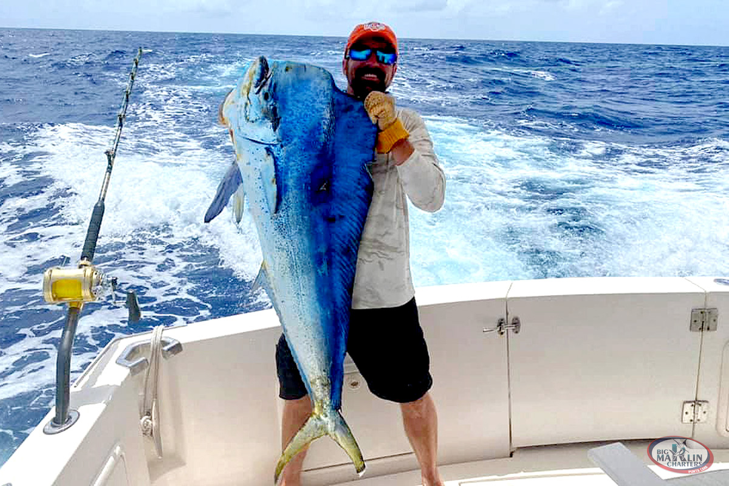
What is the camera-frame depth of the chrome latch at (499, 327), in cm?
208.2
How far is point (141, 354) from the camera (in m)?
1.786
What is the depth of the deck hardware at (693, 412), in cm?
216.8
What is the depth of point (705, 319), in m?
2.078
